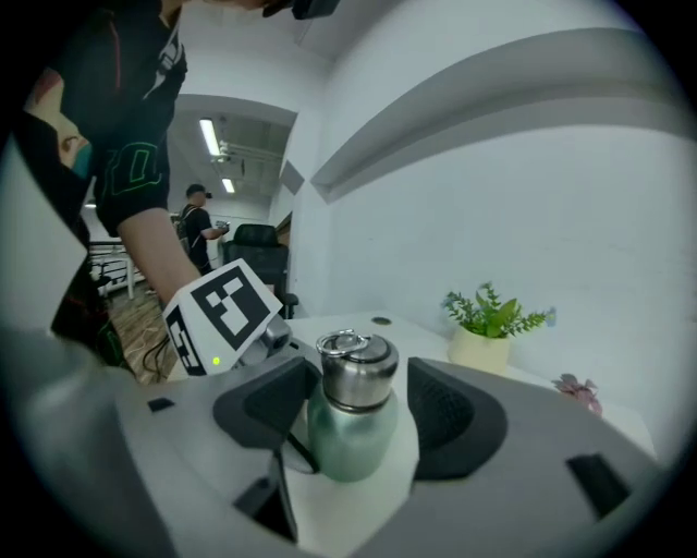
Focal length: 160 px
The range from the camera to the steel lid at (x=354, y=368) is 8.9 cm.
How much farther the spot at (x=415, y=254) is than the spot at (x=283, y=416) from the camera: 47.3 cm.
Relative to the camera, the spot at (x=231, y=178) sits at a depth of 303.0 cm.
In camera coordinates, the spot at (x=317, y=259) has a depth of 118.2 cm.
Along the camera's viewing axis, the spot at (x=375, y=124) is 50.1 cm out.
The camera's distance to the spot at (x=427, y=408) comes out to 6.5 cm.
